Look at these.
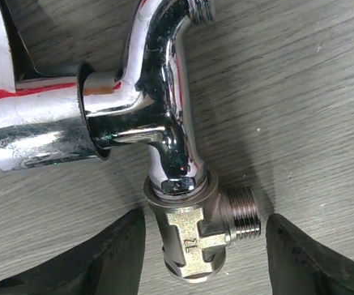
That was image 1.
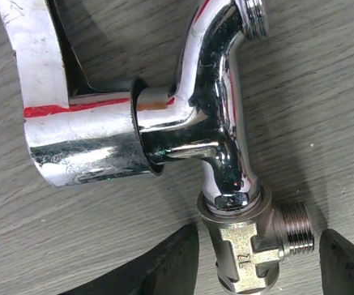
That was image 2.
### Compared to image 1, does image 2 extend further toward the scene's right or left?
left

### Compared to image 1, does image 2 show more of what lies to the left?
yes

